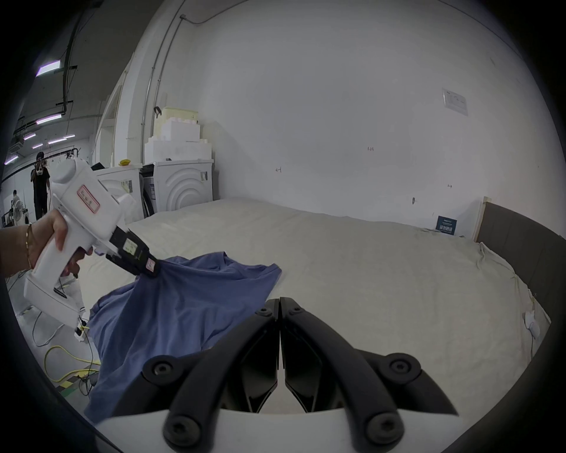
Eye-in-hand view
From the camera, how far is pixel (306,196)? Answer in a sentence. Pixel (306,196) is at a depth of 117.6 centimetres.
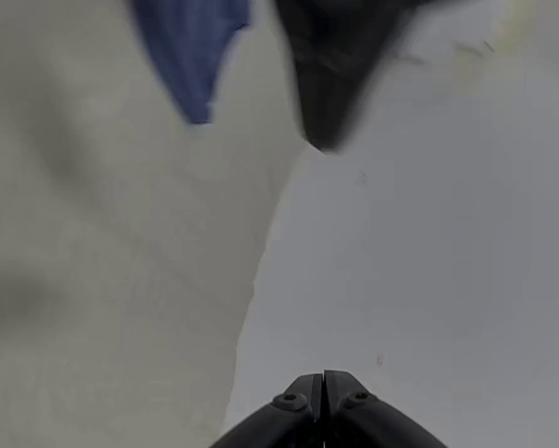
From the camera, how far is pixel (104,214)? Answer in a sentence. Pixel (104,214) is at a depth of 36.3 centimetres.
